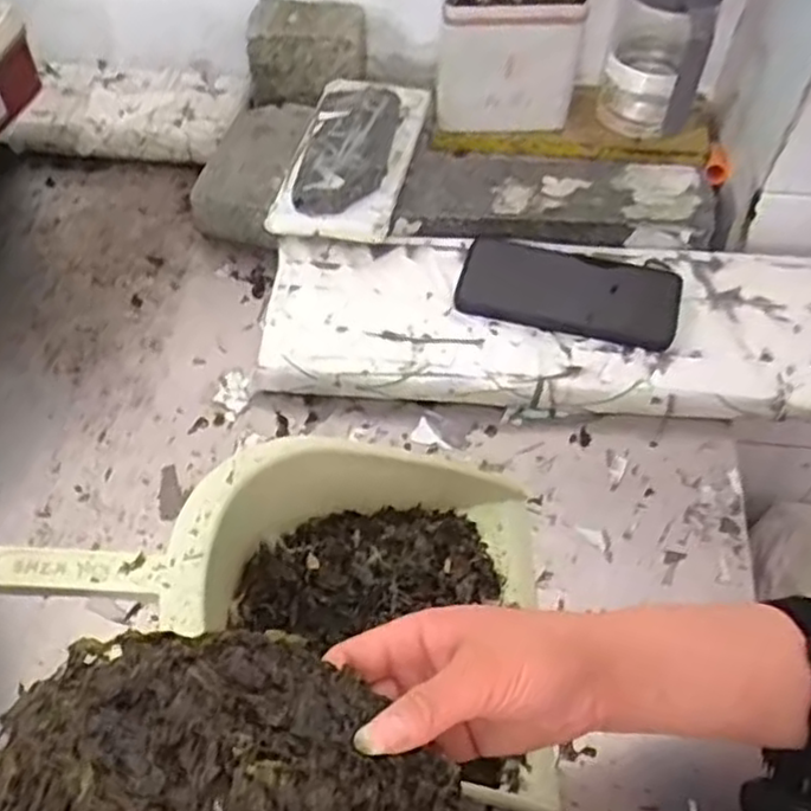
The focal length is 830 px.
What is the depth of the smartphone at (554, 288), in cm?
64.3
